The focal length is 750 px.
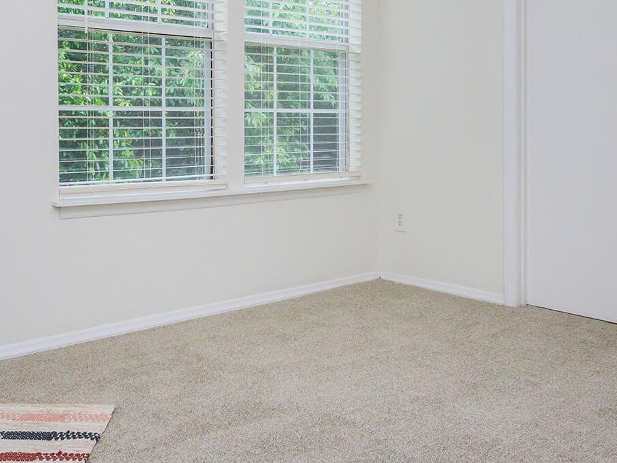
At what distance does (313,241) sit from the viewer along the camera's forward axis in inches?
163

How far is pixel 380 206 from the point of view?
14.8ft

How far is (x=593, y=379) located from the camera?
2915 mm

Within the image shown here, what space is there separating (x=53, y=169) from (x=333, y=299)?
1.68m

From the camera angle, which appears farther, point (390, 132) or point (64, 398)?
point (390, 132)

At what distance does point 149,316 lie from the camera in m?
3.40

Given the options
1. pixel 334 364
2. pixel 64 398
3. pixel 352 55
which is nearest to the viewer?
pixel 64 398

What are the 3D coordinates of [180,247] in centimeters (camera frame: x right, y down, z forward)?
(-61, 7, 348)

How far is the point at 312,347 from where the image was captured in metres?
3.19

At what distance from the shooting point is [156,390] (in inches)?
104

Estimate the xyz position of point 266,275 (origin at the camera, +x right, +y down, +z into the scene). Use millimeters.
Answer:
(-232, 210, 3910)

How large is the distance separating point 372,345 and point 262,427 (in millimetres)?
981

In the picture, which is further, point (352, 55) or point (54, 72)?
point (352, 55)

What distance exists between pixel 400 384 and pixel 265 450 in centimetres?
74

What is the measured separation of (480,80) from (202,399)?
2275mm

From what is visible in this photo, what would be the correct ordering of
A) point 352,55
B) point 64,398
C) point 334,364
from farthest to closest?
point 352,55 > point 334,364 > point 64,398

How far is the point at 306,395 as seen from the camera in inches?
104

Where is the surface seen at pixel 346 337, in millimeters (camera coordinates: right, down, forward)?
(147, 439, 3351)

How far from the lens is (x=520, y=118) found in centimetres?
385

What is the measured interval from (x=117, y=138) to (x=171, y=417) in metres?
1.33

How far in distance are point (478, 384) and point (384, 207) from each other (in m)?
1.82

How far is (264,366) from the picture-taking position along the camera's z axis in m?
2.92
